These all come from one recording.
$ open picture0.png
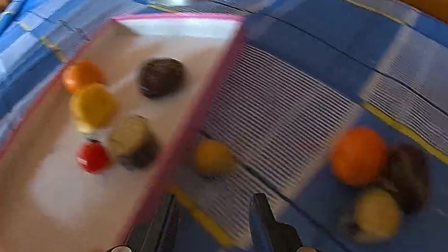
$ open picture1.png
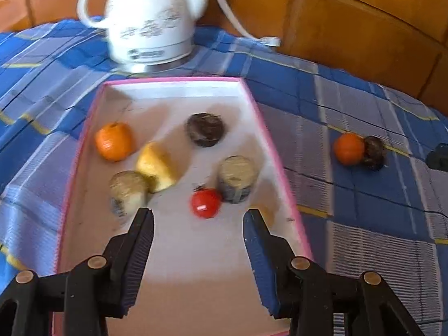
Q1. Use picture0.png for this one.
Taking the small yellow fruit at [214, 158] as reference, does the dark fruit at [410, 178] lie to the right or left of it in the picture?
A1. right

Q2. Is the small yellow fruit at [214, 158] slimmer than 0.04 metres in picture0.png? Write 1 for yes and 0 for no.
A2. 1

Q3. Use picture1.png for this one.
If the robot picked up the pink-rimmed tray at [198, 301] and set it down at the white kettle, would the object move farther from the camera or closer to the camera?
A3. farther

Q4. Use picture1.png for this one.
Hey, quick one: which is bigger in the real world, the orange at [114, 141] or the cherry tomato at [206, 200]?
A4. orange

